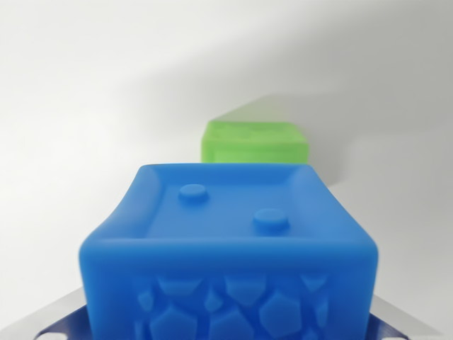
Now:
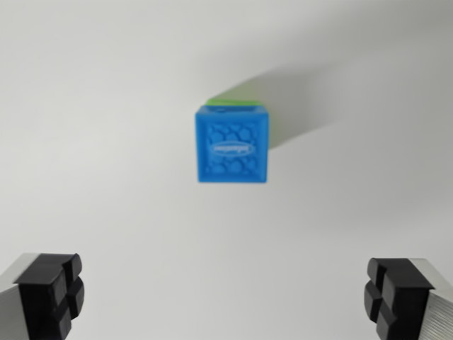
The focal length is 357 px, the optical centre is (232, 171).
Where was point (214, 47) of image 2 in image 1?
[218, 38]
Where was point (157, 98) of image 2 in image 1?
[127, 120]
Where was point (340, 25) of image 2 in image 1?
out of view
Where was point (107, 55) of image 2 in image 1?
[43, 53]
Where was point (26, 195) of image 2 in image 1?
out of view
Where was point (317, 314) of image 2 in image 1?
out of view
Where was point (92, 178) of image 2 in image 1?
[31, 241]
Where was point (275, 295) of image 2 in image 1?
out of view
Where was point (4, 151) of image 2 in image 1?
out of view
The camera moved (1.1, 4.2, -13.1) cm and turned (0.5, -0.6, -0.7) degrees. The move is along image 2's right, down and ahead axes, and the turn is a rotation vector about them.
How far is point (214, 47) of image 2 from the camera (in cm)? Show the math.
Same point in image 1: (218, 38)
Lens distortion: small
Without the rotation = (218, 38) rotated by (-0.5, 0.6, 0.7) degrees = (223, 41)
Disparity in x = 223 - 214 = 9 px, too small to triangulate
Depth by eye: about 34.0 cm
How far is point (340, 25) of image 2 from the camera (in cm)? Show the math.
Same point in image 1: out of view, so can't triangulate
Depth by eye: about 33.3 cm
